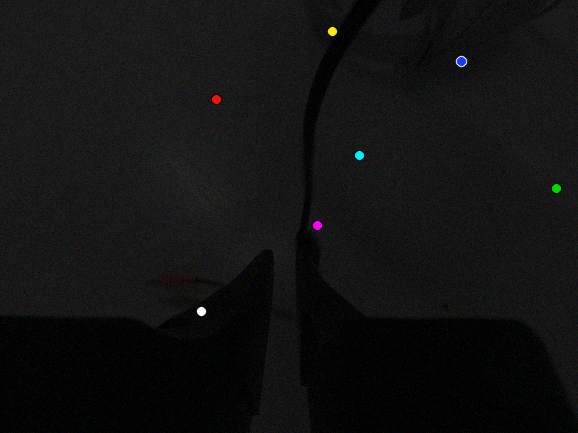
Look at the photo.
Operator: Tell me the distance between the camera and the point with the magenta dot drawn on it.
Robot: ~30.3 cm
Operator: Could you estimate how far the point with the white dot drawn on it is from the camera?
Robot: ~8.3 cm
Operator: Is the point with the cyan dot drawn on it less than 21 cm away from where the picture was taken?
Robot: nope
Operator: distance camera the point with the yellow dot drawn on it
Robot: ~30.3 cm
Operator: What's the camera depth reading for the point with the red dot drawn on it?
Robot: ~31.9 cm
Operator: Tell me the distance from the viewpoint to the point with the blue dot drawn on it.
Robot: ~34.2 cm
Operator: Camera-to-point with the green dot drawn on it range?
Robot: ~32.3 cm
